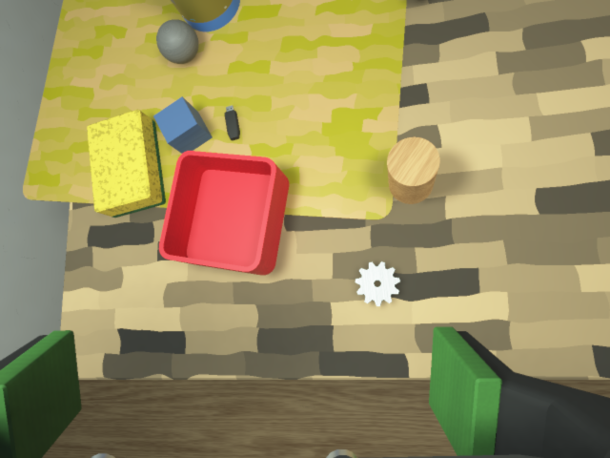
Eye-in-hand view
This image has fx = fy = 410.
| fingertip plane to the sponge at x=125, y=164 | 31.5 centimetres |
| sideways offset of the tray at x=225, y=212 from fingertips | 5.6 centimetres to the left |
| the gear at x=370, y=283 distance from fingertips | 25.7 centimetres |
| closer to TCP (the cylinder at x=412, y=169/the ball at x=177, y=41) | the cylinder |
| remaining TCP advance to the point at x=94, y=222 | 33.9 centimetres |
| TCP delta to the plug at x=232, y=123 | 5.1 centimetres to the left; 8.8 centimetres up; 32.8 centimetres forward |
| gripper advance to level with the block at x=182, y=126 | 30.9 centimetres |
